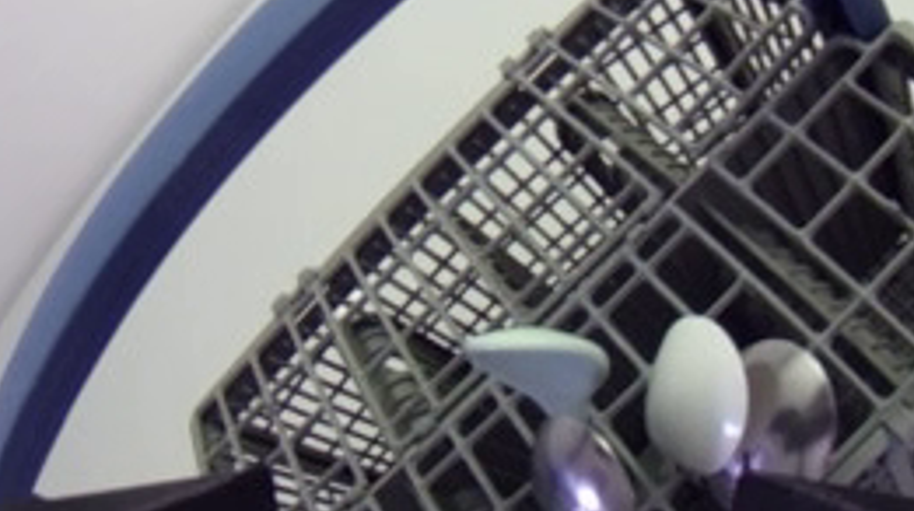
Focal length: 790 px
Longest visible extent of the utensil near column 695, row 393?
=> 1.1 in.
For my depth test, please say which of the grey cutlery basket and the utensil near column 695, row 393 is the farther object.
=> The grey cutlery basket.
